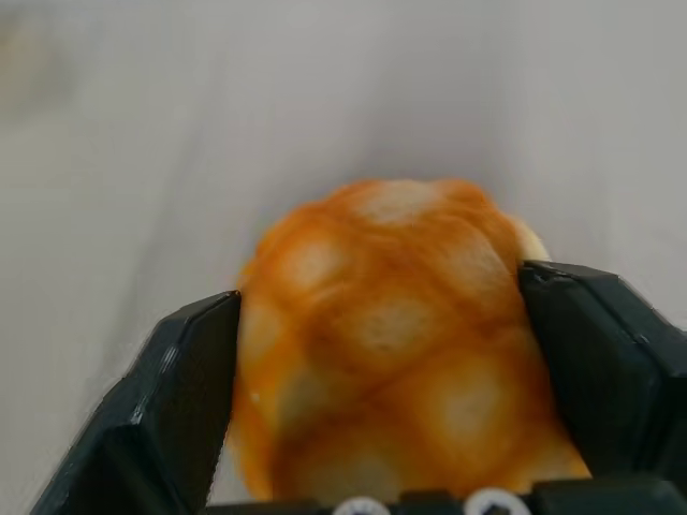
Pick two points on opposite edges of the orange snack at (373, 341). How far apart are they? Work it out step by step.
True span ≈ 6.0 cm
Edges: (238, 348), (533, 334)
Span in the image = √((533 - 238)² + (348 - 334)²) = 295 px
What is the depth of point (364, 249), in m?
0.086
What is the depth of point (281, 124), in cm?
13.9
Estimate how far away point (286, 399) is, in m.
0.078
